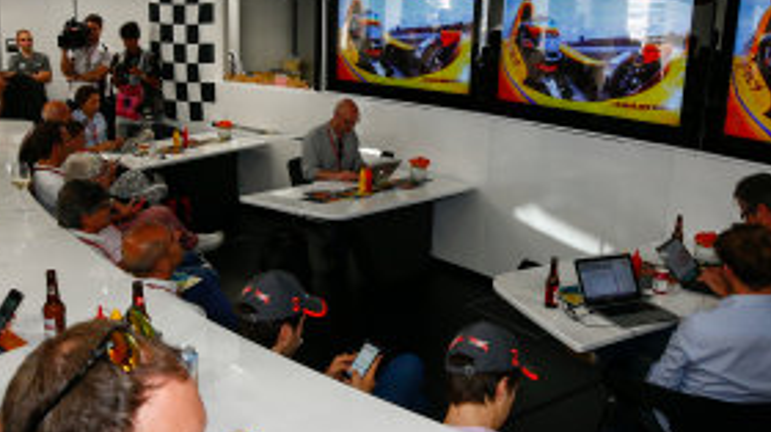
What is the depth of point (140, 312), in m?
2.41
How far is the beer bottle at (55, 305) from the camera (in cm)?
295.3
